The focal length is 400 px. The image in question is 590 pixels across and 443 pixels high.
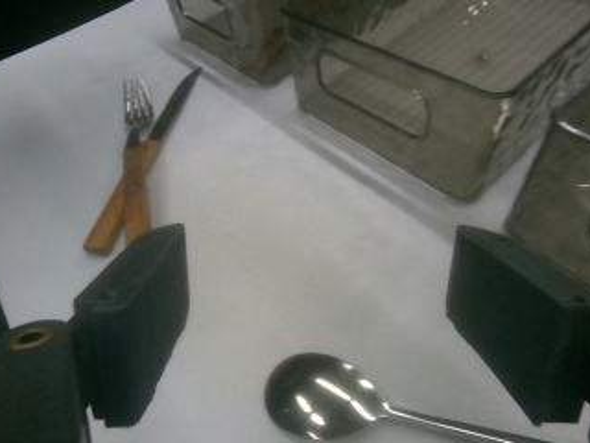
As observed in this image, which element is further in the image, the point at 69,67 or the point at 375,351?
the point at 69,67

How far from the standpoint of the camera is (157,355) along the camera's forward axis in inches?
3.10

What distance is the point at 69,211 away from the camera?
0.898 ft

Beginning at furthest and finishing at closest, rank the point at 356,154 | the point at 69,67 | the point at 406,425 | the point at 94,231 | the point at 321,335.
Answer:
the point at 69,67
the point at 356,154
the point at 94,231
the point at 321,335
the point at 406,425

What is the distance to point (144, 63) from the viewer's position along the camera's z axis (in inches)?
14.94

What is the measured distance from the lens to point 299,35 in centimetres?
25.0

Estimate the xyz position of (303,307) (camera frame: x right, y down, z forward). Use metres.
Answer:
(0.004, 0.045, 0.212)

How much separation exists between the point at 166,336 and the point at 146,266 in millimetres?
18

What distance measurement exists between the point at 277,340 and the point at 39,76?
14.64 inches

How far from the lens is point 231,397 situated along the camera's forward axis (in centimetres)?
18.8

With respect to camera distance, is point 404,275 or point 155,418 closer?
point 155,418

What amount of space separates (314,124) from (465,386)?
0.642ft

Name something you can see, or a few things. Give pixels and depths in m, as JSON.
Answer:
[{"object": "spoon", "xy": [325, 395], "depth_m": 0.183}]

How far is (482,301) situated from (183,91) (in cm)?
31.3

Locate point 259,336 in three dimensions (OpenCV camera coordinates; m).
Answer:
(-0.019, 0.059, 0.205)

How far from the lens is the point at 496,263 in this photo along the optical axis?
0.08m

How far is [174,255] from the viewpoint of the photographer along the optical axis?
89 millimetres

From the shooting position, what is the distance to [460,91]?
185mm
